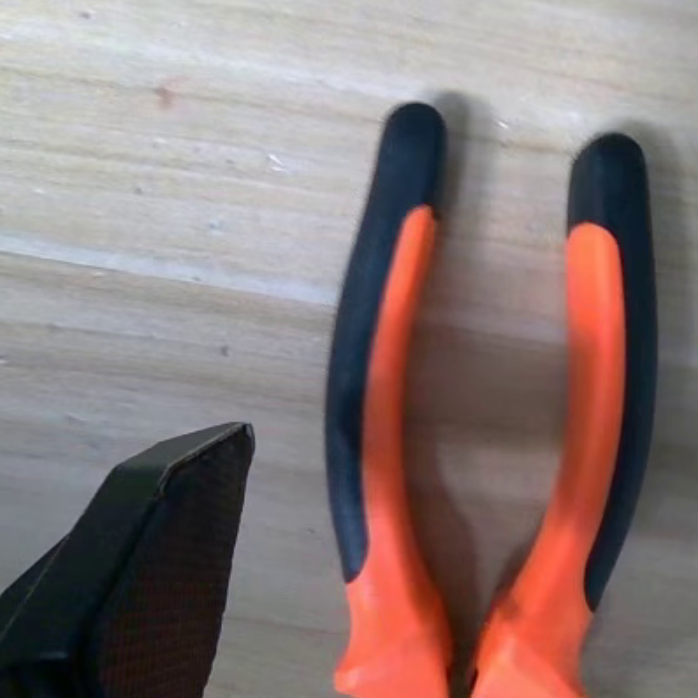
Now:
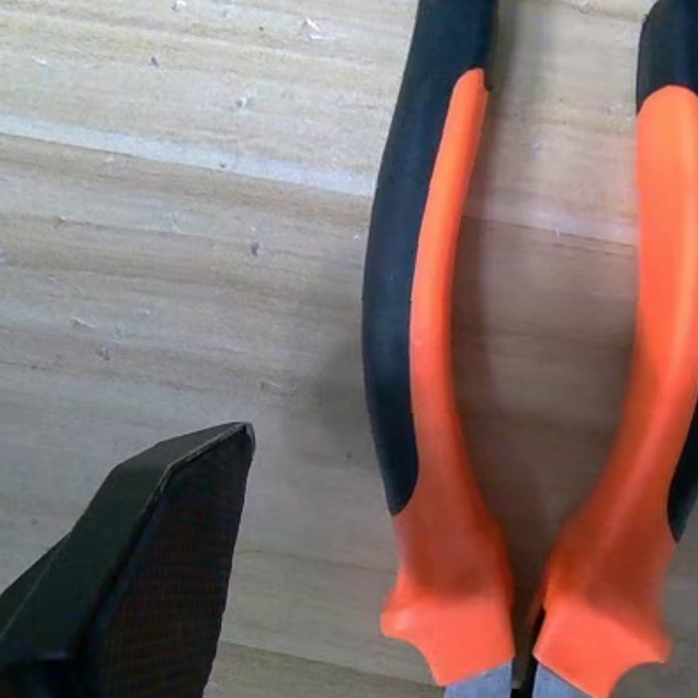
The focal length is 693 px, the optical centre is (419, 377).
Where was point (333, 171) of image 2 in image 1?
[293, 283]
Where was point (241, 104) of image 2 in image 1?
[213, 226]
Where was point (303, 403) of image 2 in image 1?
[269, 485]
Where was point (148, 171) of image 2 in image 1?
[132, 284]
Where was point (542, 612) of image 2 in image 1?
[476, 672]
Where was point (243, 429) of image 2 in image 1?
on the gripper
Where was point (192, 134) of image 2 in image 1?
[171, 252]
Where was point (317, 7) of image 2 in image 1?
[278, 144]
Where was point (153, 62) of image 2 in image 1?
[137, 191]
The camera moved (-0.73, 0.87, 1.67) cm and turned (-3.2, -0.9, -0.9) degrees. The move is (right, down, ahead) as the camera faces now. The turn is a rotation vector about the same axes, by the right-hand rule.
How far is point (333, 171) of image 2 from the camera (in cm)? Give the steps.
In image 1: (293, 283)
Lens distortion: small
Corrected for the turn = (293, 283) rotated by (3.2, 0.9, 0.9) degrees = (305, 242)
Disparity in y = 242 - 171 = 71 px
Pixels from centre = 242 - 377 = -135 px
Depth = (focal length * move down - pixels from centre * move ahead) / disparity = (693 * 0.87 - (-135) * 1.67) / 71 = (602.91 - (-225.45)) / 71 = 828.36 / 71 = 11.7 cm
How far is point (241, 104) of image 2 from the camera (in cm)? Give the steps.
In image 1: (213, 226)
Lens distortion: small
Corrected for the turn = (213, 226) rotated by (3.2, 0.9, 0.9) degrees = (225, 183)
Disparity in y = 183 - 104 = 79 px
Pixels from centre = 183 - 377 = -194 px
Depth = (focal length * move down - pixels from centre * move ahead) / disparity = (693 * 0.87 - (-194) * 1.67) / 79 = (602.91 - (-323.98)) / 79 = 926.89 / 79 = 11.7 cm
